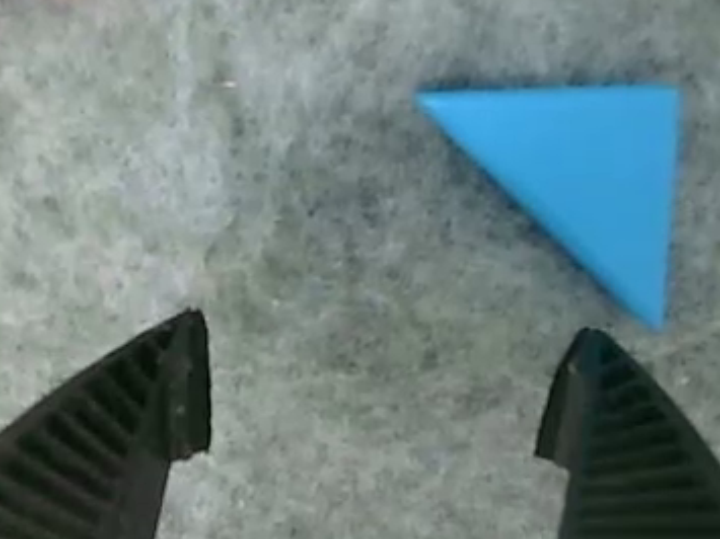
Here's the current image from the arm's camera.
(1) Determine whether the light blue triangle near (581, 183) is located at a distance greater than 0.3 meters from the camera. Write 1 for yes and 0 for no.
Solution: 0
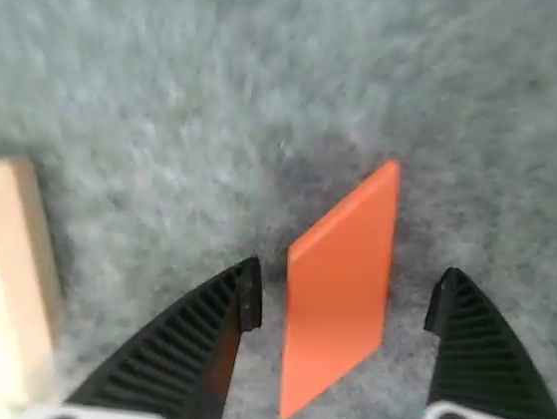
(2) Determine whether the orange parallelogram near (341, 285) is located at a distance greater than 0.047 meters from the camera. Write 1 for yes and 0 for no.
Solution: 1
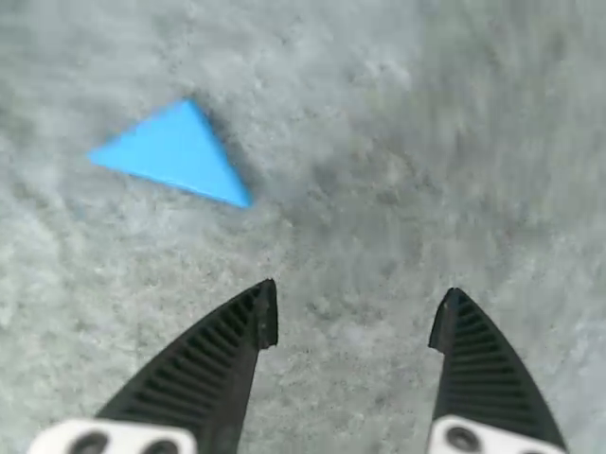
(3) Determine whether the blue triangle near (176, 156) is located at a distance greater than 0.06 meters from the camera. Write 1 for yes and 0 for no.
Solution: 1
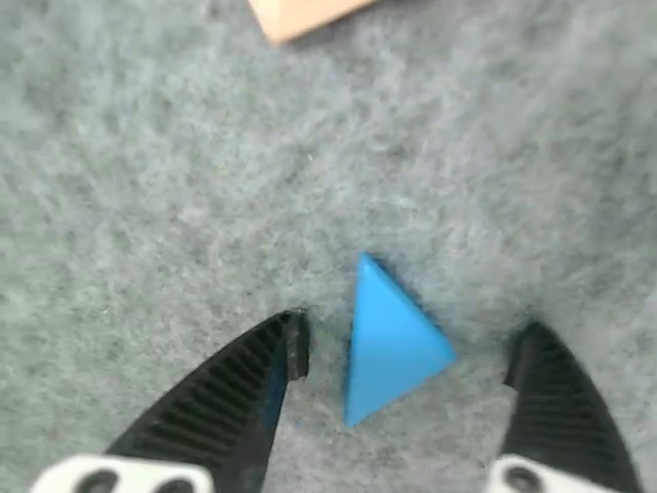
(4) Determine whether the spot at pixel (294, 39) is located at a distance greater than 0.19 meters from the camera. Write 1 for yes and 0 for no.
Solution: 0
